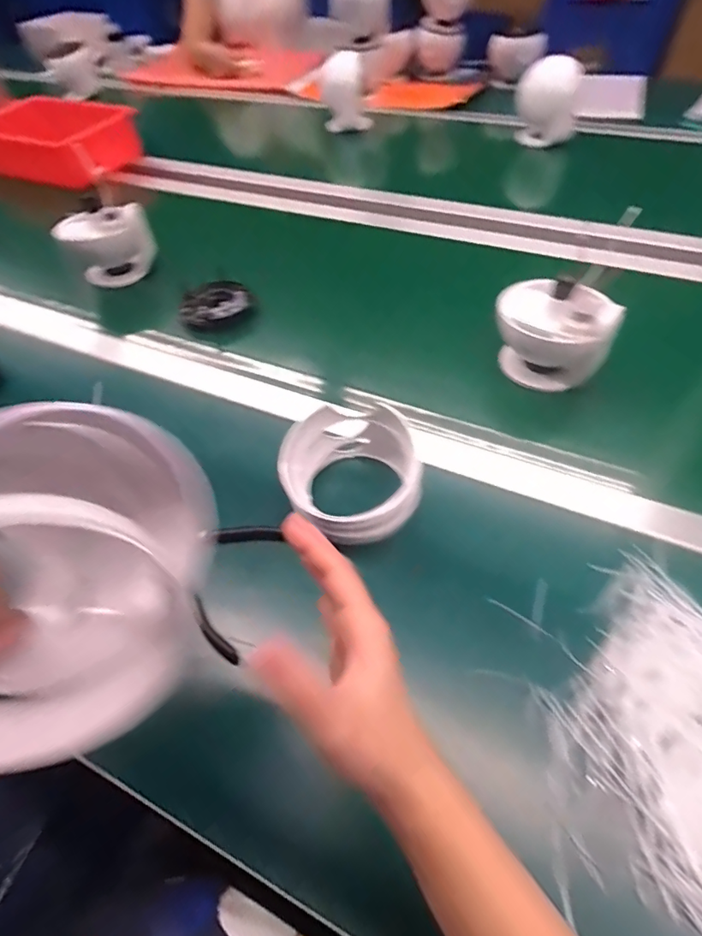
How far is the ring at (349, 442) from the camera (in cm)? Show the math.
Edges: (277, 472), (423, 472)
True span: about 13.3 cm
Span in the image = 423 - 277 = 146 px
Focal length: about 500 px
Depth = focal length * true span / span in the image = 500 * 13.3 / 146 = 45.5 cm
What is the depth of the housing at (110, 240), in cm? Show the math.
Edges: (53, 239), (141, 206)
True span: about 14.2 cm
Span in the image = sqrt((141 - 53)^2 + (239 - 206)^2) = 94 px
Depth = focal length * true span / span in the image = 500 * 14.2 / 94 = 75.5 cm
